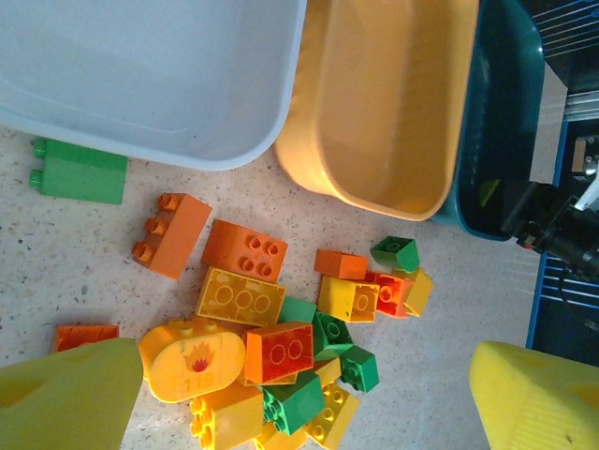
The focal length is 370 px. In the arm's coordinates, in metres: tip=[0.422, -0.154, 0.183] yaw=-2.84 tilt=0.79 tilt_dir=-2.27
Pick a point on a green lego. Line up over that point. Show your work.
Green lego: pixel (78, 172)
Where the gripper would land: (126, 263)
Error right in the image ≈ -0.026 m
Error up in the image ≈ 0.053 m
Image right, in the arm's axes = (cos(yaw), sin(yaw)) = (cos(-2.84), sin(-2.84)) = (-0.955, -0.297)
Image up, in the arm's axes = (-sin(yaw), cos(yaw)) = (0.297, -0.955)
Move = error right × image right + error up × image up = -0.026 × (-0.955, -0.297) + 0.053 × (0.297, -0.955) = (0.041, -0.043) m
Target = tip + move = (0.422, -0.154) + (0.041, -0.043) = (0.463, -0.197) m
Length of the move = √(0.041² + (-0.043)²) = 0.059 m
Lined up before moving (within 0.02 m)? 0.059 ≥ 0.02, so no
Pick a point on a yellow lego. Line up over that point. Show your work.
Yellow lego: pixel (348, 300)
Where the gripper would land: (126, 263)
Error right in the image ≈ 0.153 m
Error up in the image ≈ -0.041 m
Image right, in the arm's axes = (cos(yaw), sin(yaw)) = (cos(-2.84), sin(-2.84)) = (-0.955, -0.297)
Image up, in the arm's axes = (-sin(yaw), cos(yaw)) = (0.297, -0.955)
Move = error right × image right + error up × image up = 0.153 × (-0.955, -0.297) + (-0.041) × (0.297, -0.955) = (-0.158, -0.006) m
Target = tip + move = (0.422, -0.154) + (-0.158, -0.006) = (0.264, -0.160) m
Length of the move = √((-0.158)² + (-0.006)²) = 0.158 m
Lined up before moving (within 0.02 m)? 0.158 ≥ 0.02, so no
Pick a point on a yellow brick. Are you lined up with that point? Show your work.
Yellow brick: pixel (328, 428)
Where the gripper would land: (126, 263)
Error right in the image ≈ 0.144 m
Error up in the image ≈ -0.153 m
Image right, in the arm's axes = (cos(yaw), sin(yaw)) = (cos(-2.84), sin(-2.84)) = (-0.955, -0.297)
Image up, in the arm's axes = (-sin(yaw), cos(yaw)) = (0.297, -0.955)
Move = error right × image right + error up × image up = 0.144 × (-0.955, -0.297) + (-0.153) × (0.297, -0.955) = (-0.183, 0.103) m
Target = tip + move = (0.422, -0.154) + (-0.183, 0.103) = (0.239, -0.051) m
Length of the move = √((-0.183)² + 0.103²) = 0.210 m
Lined up (within 0.02 m)? 0.210 ≥ 0.02, so no
